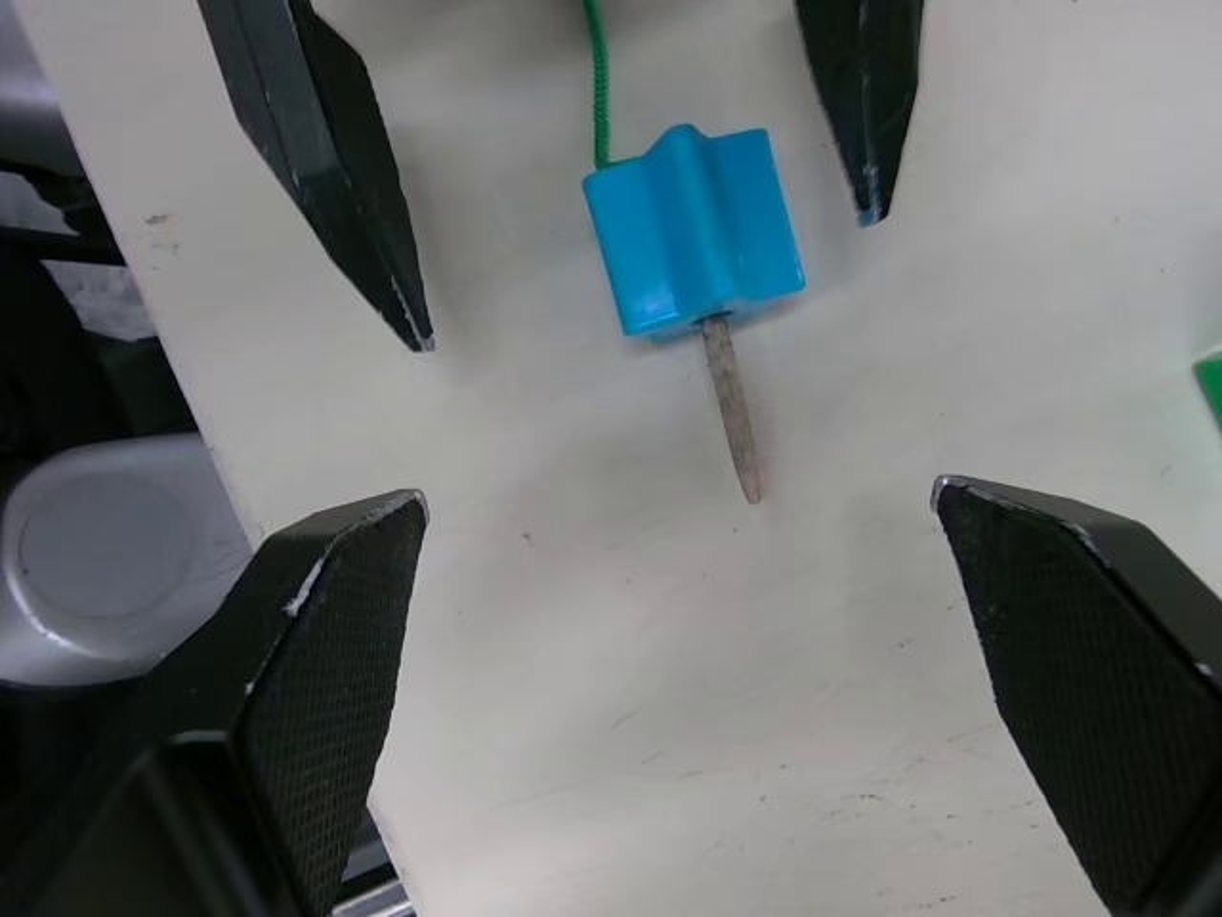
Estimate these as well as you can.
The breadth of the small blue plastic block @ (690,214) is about 0.032 m.
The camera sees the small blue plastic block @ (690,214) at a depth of 0.123 m.
